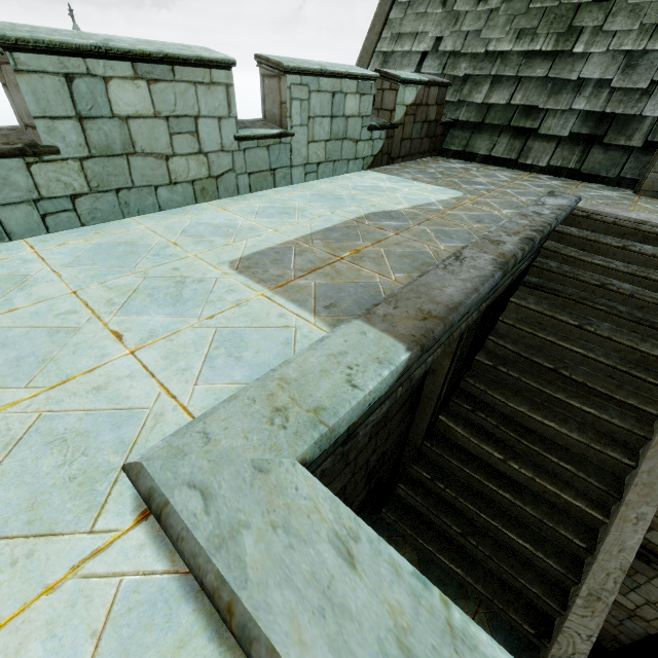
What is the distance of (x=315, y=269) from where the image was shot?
126 inches

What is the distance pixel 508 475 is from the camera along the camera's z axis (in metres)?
4.64

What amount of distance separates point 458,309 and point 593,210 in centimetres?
473

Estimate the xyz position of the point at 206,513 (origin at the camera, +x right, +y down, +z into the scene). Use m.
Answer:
(-0.48, 0.72, 1.29)

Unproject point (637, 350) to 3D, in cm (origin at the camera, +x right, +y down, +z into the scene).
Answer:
(429, 29, 457)

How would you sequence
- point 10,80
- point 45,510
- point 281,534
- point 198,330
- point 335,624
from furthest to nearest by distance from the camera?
point 10,80, point 198,330, point 45,510, point 281,534, point 335,624

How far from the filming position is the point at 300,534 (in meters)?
1.25

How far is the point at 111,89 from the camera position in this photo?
3453 millimetres

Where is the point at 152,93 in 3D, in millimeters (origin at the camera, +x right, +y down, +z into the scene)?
(-1995, -2670, 3723)

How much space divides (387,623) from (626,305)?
597cm

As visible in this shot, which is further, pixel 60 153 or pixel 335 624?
pixel 60 153

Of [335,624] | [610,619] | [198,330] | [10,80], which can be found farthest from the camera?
[610,619]

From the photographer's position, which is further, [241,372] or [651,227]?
[651,227]

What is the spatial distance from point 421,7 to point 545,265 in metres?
9.54

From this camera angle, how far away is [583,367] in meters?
4.85

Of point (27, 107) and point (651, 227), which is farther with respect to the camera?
point (651, 227)

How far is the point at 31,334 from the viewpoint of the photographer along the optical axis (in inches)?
87.4

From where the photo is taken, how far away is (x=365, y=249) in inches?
145

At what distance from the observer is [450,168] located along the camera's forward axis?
7.84m

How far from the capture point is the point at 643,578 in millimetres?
7562

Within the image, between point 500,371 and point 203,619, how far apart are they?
16.7ft

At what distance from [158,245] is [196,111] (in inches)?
77.5

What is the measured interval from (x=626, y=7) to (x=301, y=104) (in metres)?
7.96
